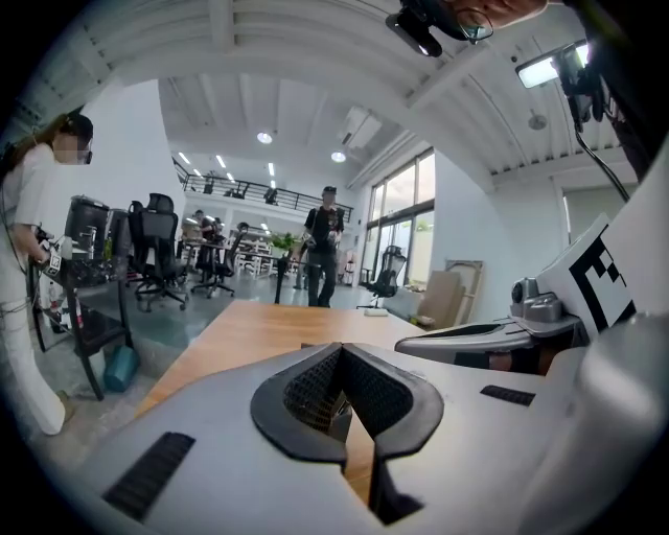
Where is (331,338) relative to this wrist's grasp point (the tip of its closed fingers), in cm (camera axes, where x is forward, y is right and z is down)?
(46.8, -3.0, 22.4)

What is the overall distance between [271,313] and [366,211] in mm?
5733

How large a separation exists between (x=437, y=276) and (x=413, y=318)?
0.89 m

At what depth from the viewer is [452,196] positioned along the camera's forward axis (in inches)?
101.28

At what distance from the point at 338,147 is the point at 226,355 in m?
6.31

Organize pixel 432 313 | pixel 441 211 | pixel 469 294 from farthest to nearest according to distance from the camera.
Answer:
pixel 441 211, pixel 432 313, pixel 469 294

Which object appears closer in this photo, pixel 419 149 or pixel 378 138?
pixel 419 149

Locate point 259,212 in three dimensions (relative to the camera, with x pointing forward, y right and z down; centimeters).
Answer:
(537.6, -290.2, -200.9)

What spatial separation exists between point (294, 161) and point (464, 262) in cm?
648.9

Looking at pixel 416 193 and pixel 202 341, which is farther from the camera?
pixel 416 193

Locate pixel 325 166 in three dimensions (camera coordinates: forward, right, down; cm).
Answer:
(570.8, -48.0, -400.8)

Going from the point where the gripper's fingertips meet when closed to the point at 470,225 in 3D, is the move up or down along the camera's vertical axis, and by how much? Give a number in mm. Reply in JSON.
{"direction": "up", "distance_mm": 766}

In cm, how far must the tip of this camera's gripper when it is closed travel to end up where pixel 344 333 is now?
57.2

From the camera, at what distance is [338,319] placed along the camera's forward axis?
803 millimetres

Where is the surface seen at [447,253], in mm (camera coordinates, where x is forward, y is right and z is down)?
(2617, 2075, -244)

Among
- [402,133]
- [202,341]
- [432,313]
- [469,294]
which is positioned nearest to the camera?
[202,341]

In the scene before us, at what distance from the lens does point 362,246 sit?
5.76m

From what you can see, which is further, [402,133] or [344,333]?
[402,133]

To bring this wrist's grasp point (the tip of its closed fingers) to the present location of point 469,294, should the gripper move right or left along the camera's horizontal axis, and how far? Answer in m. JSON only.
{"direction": "right", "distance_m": 2.012}

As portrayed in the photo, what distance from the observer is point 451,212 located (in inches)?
102.34

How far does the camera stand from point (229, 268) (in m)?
1.99

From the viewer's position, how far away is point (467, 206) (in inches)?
89.13

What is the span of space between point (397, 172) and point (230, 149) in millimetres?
6382

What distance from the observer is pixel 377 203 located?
18.280 feet

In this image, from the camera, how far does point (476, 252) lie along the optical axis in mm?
2095

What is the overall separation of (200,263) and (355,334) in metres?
2.32

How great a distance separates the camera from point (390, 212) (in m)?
4.80
